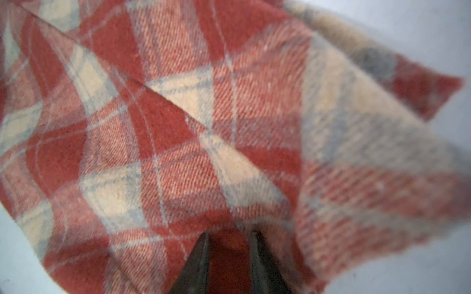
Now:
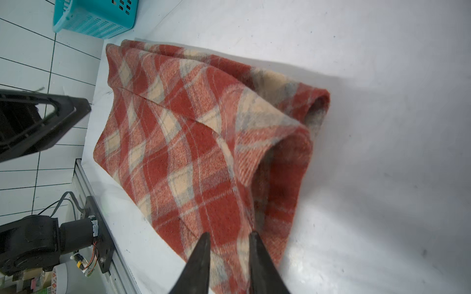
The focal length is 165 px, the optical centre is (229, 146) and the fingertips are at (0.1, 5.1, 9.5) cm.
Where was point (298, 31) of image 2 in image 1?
out of view
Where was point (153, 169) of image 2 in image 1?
[49, 162]
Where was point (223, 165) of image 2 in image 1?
[211, 183]
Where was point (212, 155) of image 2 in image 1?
[183, 158]
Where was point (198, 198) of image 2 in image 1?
[159, 230]
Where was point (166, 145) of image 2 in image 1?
[86, 120]
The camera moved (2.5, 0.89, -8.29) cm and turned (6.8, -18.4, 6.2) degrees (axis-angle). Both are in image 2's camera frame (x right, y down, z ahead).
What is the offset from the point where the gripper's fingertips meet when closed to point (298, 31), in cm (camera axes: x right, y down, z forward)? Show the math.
Match in image 1: out of view, so can't triangulate
Depth ≈ 15.1 cm
Right of the camera ≈ 6.3 cm
Down from the camera ≈ -9.9 cm
From the fingertips = (right, down, depth) - fingertips = (6.3, -9.9, 15.1) - (0.1, 5.1, 9.5) = (6.2, -15.0, 5.6) cm
If I closed now, would that point be between the fingertips? no
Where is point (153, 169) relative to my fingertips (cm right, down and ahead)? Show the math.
Match in image 1: (49, 162)
Lens distortion: small
Without the rotation = (49, 162) rotated by (-6.8, 18.4, -6.2) degrees = (138, 189)
Shift in y = 189 - 169 = 20 px
Pixels from centre = 189 - 146 = 43 px
Depth = (focal length * move down - pixels from centre * move ahead) / shift = (165 * 0.89 - 43 * (-8.29)) / 20 = (146.85 - (-356.47)) / 20 = 503.32 / 20 = 25.2 cm
Right of the camera ≈ -11.6 cm
Down from the camera ≈ 3.3 cm
From the fingertips = (right, down, depth) - fingertips = (-11.6, 3.3, 25.2) - (0.1, 5.1, 9.5) = (-11.7, -1.8, 15.7) cm
If I closed now, would that point be between the fingertips? no
